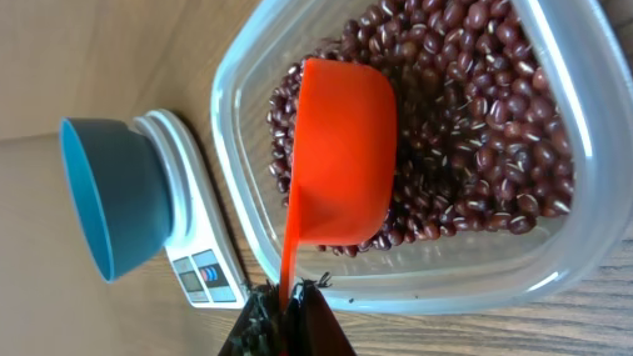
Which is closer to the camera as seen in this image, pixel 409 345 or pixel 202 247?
pixel 409 345

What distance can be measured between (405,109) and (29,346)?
1.15 m

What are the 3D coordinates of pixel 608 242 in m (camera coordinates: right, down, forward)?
(0.058, 0.013, 0.084)

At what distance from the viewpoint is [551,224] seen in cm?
11.8

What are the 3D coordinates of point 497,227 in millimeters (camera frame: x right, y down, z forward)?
(57, 16, 131)

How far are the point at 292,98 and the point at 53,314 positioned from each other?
42.65 inches

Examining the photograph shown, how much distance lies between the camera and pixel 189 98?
390 millimetres

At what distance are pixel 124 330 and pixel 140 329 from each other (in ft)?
0.69

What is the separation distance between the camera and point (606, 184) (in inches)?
3.11

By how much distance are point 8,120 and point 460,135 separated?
3.258 feet

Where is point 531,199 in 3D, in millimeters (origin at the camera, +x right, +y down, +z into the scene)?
(61, 6, 119)

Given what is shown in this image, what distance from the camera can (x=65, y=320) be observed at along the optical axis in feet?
3.27

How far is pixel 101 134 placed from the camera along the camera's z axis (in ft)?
1.14

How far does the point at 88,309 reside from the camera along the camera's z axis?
1032 mm

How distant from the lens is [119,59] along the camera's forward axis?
0.54 m

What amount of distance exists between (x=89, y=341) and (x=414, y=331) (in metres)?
1.06

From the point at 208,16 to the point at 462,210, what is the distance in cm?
27.3

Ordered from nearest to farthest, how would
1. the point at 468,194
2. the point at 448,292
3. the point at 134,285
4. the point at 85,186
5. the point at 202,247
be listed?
the point at 448,292 → the point at 468,194 → the point at 202,247 → the point at 85,186 → the point at 134,285

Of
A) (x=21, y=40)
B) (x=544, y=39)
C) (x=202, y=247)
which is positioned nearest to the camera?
(x=544, y=39)

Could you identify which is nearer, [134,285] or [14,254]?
[134,285]

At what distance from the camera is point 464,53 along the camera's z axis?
131 millimetres

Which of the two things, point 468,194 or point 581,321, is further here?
point 581,321

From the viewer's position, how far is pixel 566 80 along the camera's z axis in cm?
7.9
